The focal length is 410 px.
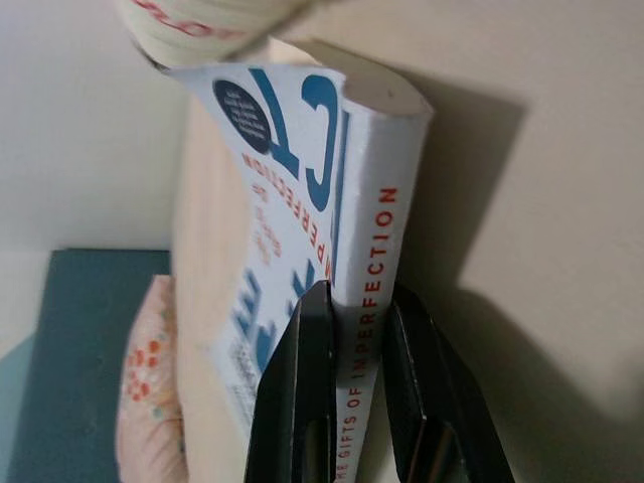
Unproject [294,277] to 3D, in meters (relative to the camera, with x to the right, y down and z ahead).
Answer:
(-0.010, 0.016, 0.150)

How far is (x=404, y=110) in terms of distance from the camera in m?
0.07

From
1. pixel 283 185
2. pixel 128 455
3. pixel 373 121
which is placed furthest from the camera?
pixel 128 455

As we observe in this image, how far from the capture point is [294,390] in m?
0.07

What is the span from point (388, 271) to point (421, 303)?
1.2 centimetres

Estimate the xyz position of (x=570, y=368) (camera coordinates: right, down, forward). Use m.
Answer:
(0.043, 0.023, 0.070)

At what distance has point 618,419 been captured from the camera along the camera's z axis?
6.5cm

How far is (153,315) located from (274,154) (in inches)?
33.23

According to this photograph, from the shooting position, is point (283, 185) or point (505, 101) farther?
point (283, 185)

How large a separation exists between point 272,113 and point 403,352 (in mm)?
81

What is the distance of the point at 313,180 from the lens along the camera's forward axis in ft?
0.36

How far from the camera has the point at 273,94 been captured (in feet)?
0.38

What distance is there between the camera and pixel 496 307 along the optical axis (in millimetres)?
81

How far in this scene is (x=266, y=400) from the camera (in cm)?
6.9

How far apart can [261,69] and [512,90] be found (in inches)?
2.69

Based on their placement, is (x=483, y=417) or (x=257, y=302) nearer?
(x=483, y=417)

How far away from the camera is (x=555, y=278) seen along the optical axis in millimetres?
71

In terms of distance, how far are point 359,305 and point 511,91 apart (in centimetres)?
4.8

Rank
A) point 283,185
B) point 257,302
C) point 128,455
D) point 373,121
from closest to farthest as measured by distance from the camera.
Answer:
point 373,121 → point 283,185 → point 257,302 → point 128,455

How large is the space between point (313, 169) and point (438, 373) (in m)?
0.06

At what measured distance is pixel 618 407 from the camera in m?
0.07

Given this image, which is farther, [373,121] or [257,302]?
[257,302]

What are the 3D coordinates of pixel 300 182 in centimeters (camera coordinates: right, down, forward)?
(-0.6, -1.6, 12.4)
